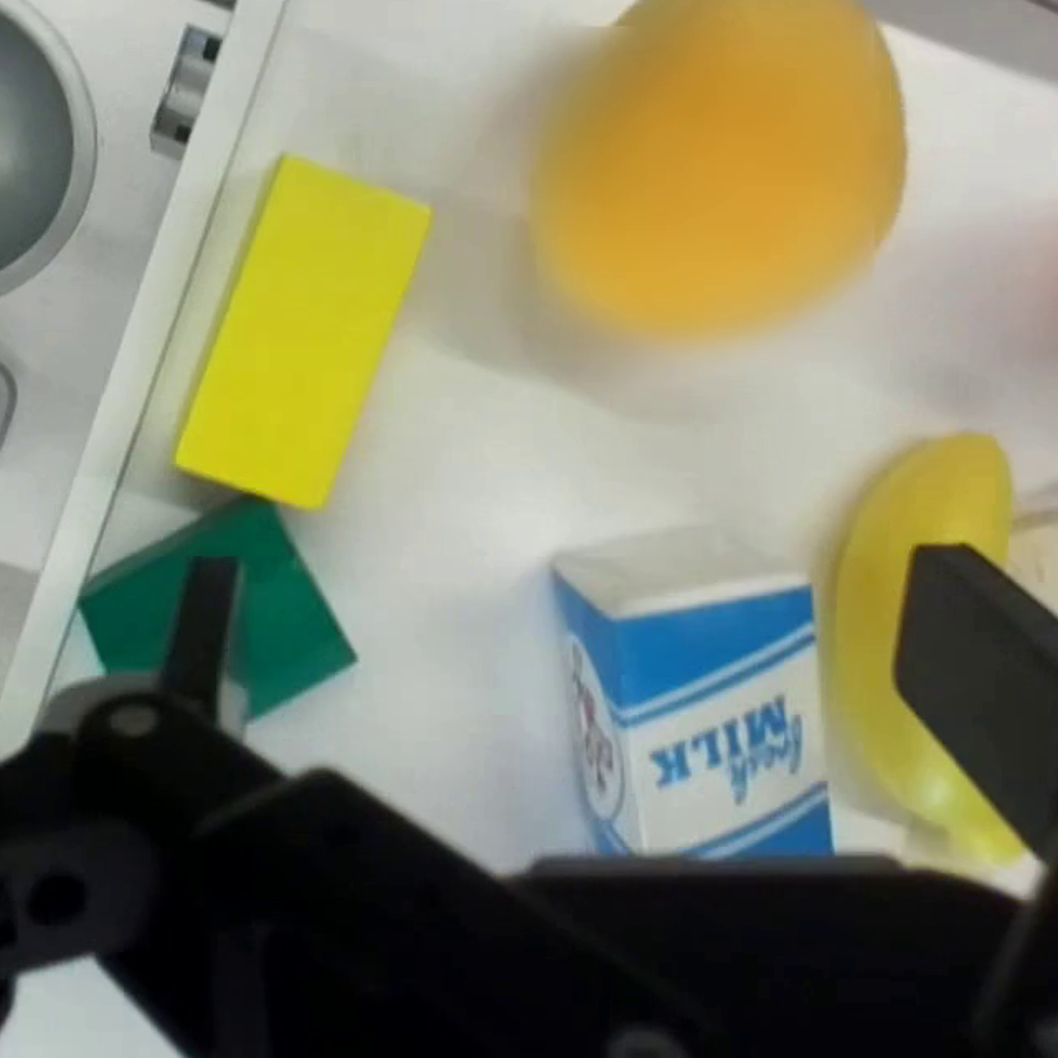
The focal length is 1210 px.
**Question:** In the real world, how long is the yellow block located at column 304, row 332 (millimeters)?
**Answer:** 57

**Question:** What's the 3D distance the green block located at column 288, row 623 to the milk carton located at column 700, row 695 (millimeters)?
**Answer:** 78

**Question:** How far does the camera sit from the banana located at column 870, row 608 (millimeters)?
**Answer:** 264

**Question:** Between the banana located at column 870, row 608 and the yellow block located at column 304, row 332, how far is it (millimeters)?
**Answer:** 142

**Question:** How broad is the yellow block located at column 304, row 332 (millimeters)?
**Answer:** 28

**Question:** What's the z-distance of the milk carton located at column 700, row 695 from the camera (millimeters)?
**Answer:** 225

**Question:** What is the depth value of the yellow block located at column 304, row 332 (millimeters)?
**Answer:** 212

